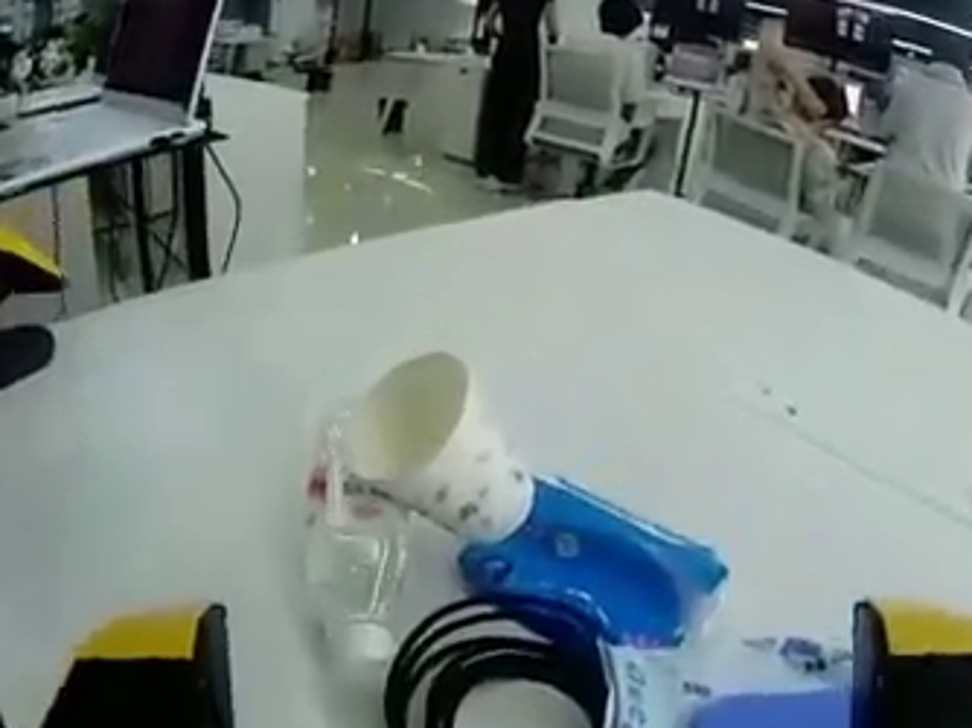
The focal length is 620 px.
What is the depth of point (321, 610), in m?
0.275
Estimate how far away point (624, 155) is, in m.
3.047
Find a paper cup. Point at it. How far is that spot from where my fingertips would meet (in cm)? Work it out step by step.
Where the fingertips would meet: at (588, 599), depth ≈ 12.8 cm
Paper cup: at (426, 446), depth ≈ 25.9 cm
Ahead = object depth - fingertip depth = 25.9 - 12.8 = 13.1 cm
Right of the fingertips ≈ -5.9 cm
Down from the fingertips ≈ -1.3 cm
Straight-line distance = √(ahead² + right² + down²) = √(13.1² + (-5.9)² + (-1.3)²) = 14.4 cm
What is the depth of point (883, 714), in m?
0.068
